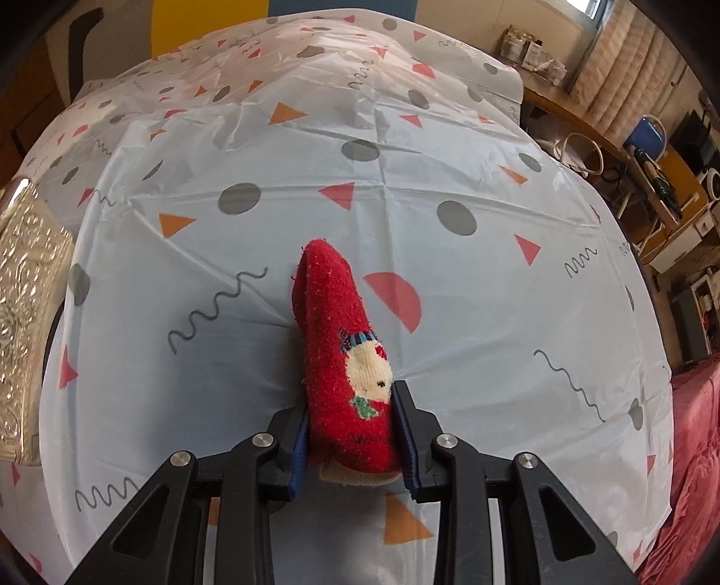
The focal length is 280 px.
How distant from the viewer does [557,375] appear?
136 millimetres

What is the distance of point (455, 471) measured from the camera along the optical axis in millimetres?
63

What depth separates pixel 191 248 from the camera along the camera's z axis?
0.147 m

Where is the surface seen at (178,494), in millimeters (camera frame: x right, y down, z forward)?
(-46, 47, 50)

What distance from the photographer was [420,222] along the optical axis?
0.552 feet

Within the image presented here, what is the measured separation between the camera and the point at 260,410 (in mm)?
117

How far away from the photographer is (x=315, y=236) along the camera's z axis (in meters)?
0.157

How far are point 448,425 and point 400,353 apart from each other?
1.71 inches

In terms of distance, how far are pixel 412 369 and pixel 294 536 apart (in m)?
0.100

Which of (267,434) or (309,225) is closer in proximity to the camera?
(267,434)

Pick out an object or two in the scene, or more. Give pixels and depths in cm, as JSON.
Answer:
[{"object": "red sock", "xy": [342, 356], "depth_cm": 9.9}, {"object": "tablecloth", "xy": [180, 270], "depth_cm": 14.0}]

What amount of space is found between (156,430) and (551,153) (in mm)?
874

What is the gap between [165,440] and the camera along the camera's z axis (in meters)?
0.103

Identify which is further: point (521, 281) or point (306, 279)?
point (521, 281)

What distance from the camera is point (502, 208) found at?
18.6cm

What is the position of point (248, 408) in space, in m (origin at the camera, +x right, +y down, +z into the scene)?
(-0.049, 0.044, 0.116)

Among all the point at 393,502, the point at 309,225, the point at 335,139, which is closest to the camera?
the point at 393,502

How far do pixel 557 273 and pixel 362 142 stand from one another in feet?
0.615
